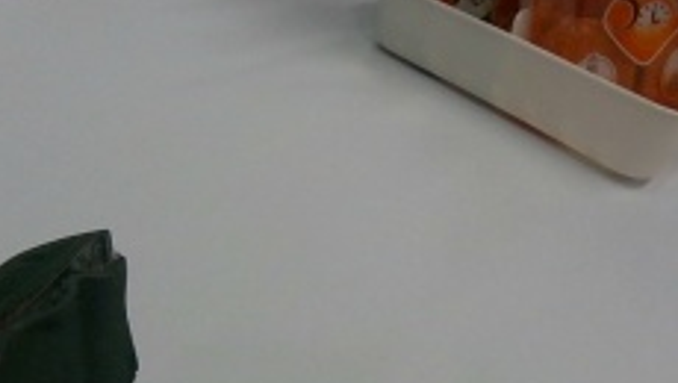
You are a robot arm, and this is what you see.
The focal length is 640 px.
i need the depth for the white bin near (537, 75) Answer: 37.6 cm
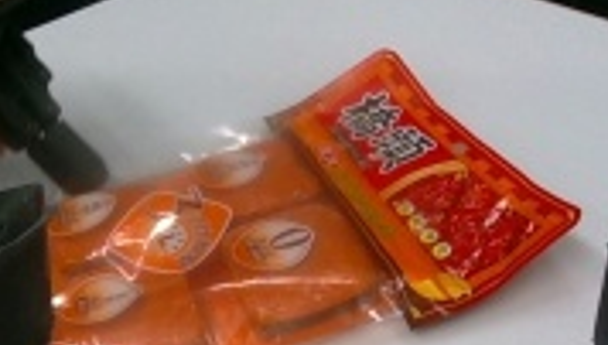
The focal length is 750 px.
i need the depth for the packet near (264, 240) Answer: 34.2 cm
